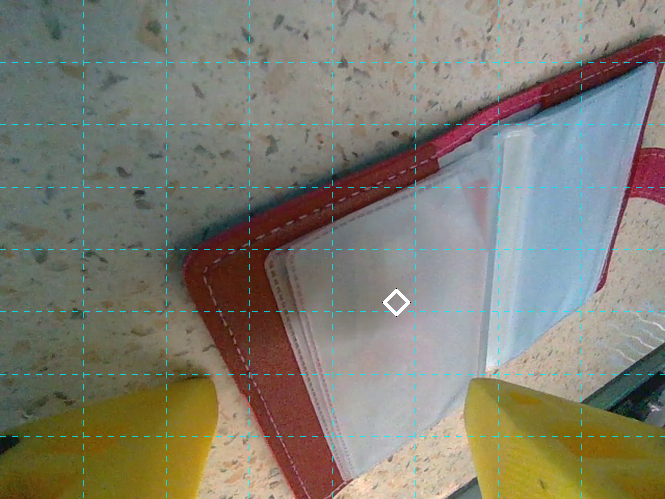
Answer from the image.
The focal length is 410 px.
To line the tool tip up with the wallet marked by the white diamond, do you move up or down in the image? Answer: Up, in its own frame.
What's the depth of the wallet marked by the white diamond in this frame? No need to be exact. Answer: The wallet marked by the white diamond sits about 0.10 metres away.
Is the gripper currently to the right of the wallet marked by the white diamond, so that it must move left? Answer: no
